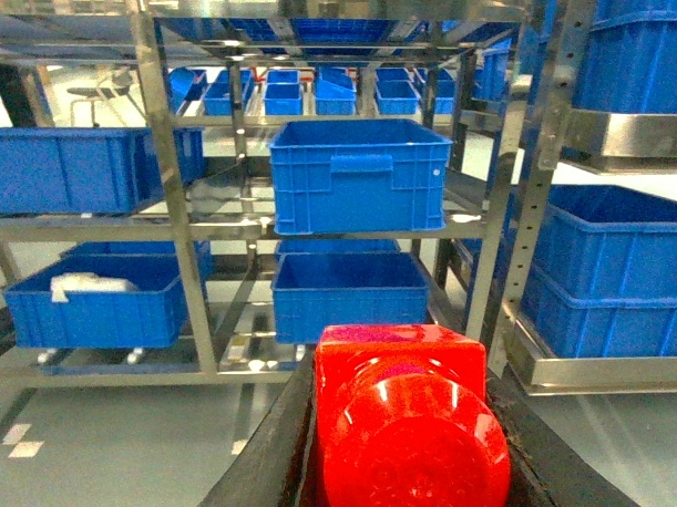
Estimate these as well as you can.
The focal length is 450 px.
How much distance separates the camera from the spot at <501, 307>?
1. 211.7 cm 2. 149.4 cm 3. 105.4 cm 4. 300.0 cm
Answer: 3
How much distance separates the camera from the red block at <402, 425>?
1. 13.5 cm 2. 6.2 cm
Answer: 2
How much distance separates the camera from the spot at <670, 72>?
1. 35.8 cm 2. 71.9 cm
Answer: 2
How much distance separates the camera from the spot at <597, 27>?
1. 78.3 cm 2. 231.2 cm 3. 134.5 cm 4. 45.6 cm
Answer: 1
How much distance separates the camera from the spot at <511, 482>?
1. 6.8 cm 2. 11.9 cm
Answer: 1
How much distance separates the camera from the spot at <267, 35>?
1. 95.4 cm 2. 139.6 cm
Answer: 1
